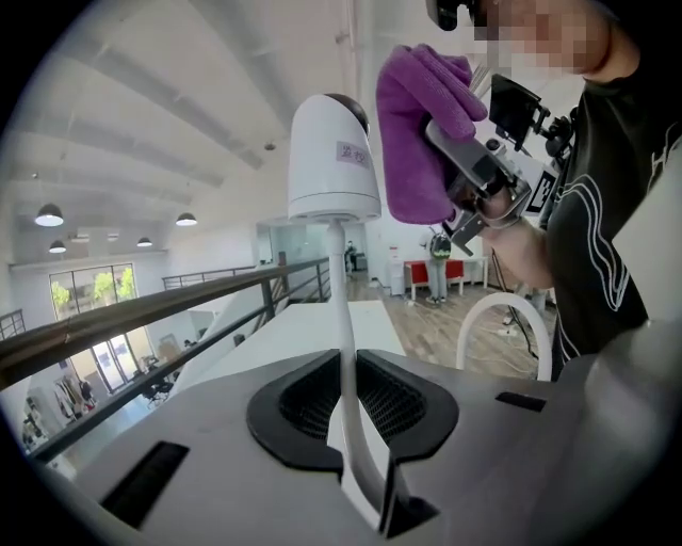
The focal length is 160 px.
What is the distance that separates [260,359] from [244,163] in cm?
510.6

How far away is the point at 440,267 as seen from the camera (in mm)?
2882

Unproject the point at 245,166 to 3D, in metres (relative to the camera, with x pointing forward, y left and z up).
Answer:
(3.690, 2.855, 2.950)

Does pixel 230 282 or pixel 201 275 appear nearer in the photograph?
pixel 230 282

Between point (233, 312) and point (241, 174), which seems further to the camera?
point (241, 174)

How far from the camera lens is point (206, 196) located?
4294 millimetres

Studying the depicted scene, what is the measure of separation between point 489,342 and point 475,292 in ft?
6.40

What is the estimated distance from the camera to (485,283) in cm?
330.9

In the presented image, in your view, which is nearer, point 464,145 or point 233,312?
point 464,145

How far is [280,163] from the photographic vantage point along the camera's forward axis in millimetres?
3939

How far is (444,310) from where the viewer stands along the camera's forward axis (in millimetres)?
2522

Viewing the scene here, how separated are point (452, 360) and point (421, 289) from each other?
271.3cm

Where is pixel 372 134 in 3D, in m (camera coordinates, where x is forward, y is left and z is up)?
(2.810, -0.564, 2.883)

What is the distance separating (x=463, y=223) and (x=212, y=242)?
21.791ft

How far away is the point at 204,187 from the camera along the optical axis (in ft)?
12.37

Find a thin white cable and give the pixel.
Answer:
(338, 276)

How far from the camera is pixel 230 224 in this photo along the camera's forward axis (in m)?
4.49

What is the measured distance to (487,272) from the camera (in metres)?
3.29
